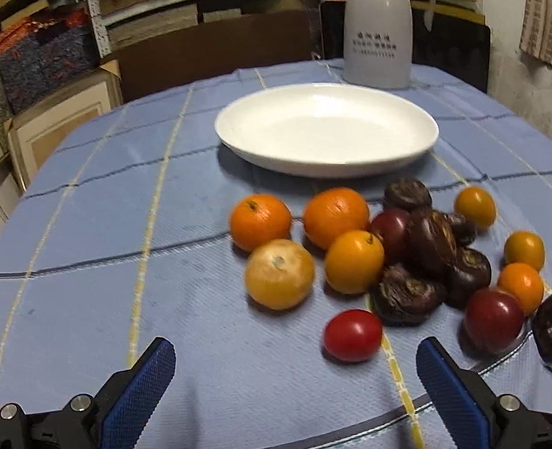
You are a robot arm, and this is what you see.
ok so pixel (82, 171) and pixel (197, 247), which one is further away from the camera in this shot
a. pixel (82, 171)
b. pixel (197, 247)
a
Give me the depth of pixel (231, 56).
a. 109.7 cm
b. 201.6 cm
a
Can you tell how far pixel (86, 297) is from the camera?
a. 5.0 cm
b. 2.5 cm
c. 20.0 cm
d. 10.0 cm
c
Depth check: is pixel (193, 89) in front of pixel (212, 325) from the camera's point of view?
a. Yes
b. No
b
